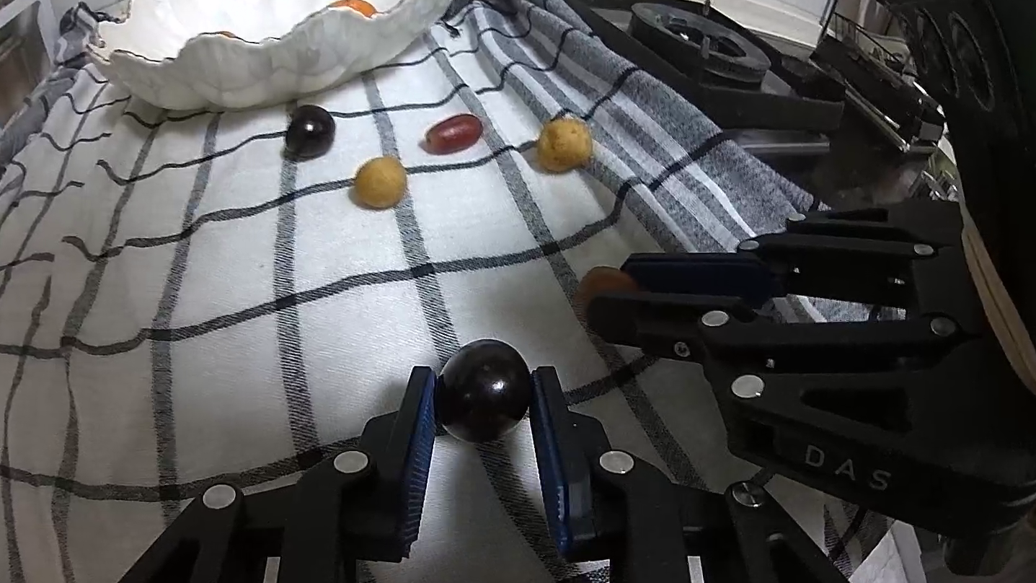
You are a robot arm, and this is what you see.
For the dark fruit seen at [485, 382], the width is 2.7 centimetres.
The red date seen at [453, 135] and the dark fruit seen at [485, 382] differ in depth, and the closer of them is the dark fruit.
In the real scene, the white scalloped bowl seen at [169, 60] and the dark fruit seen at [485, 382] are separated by 21.6 centimetres, point to point.
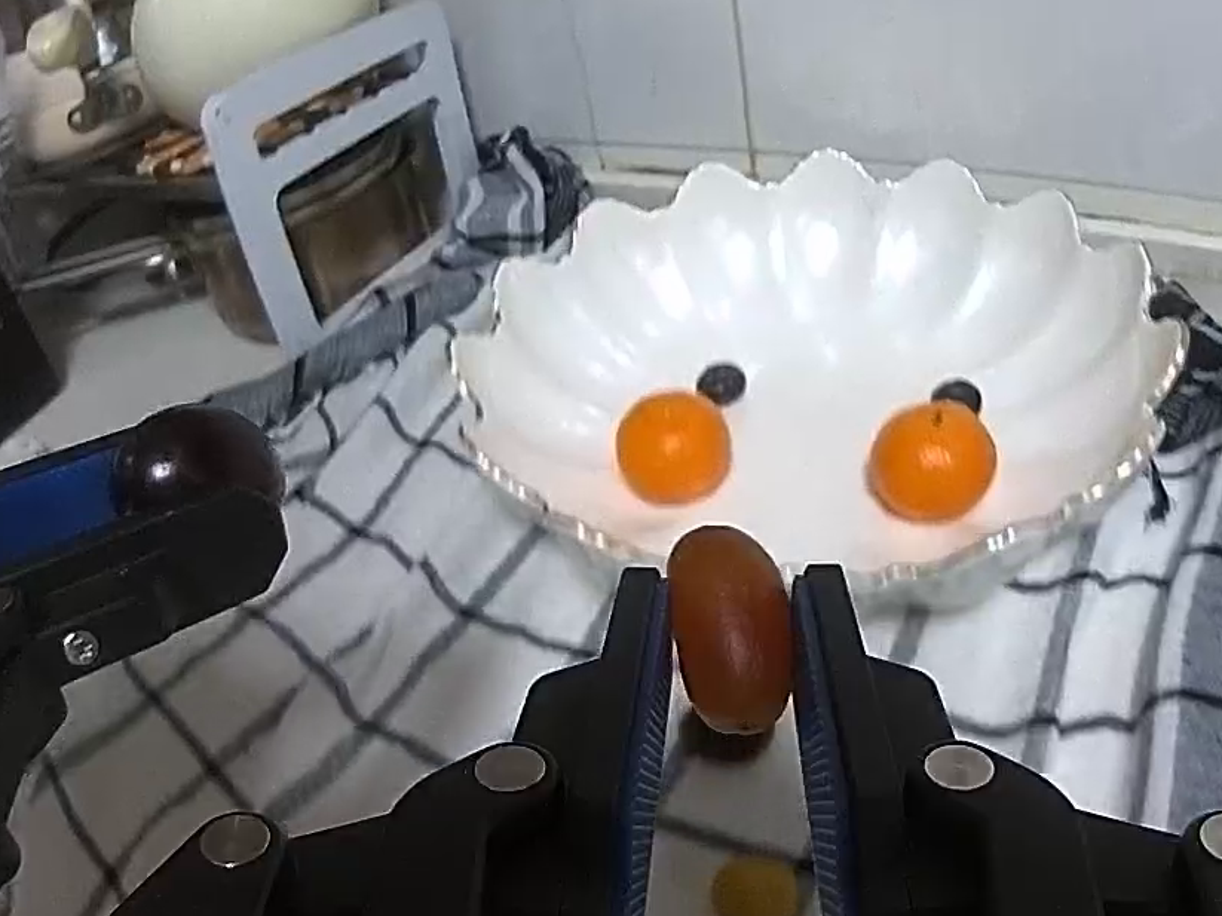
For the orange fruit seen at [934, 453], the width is 4.7 centimetres.
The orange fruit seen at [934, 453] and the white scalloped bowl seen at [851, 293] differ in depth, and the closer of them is the orange fruit.
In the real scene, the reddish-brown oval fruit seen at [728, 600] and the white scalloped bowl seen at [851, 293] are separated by 34.3 centimetres, point to point.
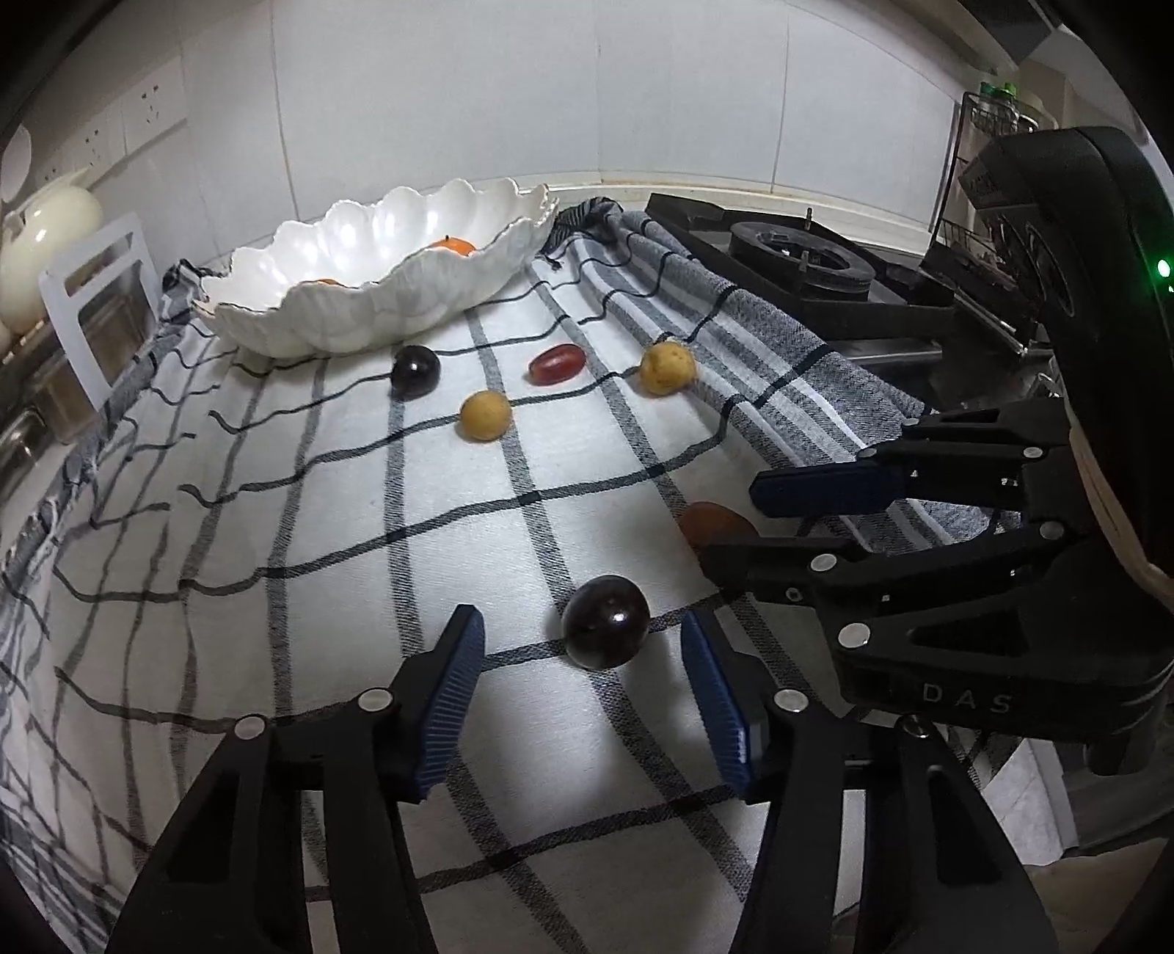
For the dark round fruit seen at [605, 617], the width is 2.6 centimetres.
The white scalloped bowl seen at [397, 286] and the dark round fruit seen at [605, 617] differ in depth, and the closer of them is the dark round fruit.
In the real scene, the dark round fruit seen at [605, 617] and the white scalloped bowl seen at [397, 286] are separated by 18.8 centimetres, point to point.
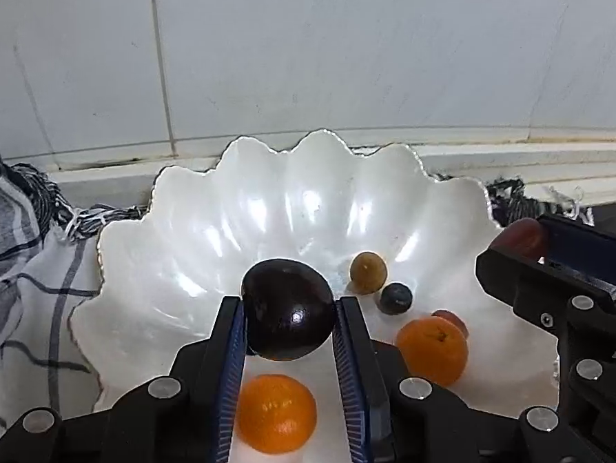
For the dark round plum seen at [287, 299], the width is 2.4 centimetres.
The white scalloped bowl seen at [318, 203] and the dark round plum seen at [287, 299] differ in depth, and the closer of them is the dark round plum.
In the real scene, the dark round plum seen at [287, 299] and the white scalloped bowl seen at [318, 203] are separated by 21.7 centimetres, point to point.
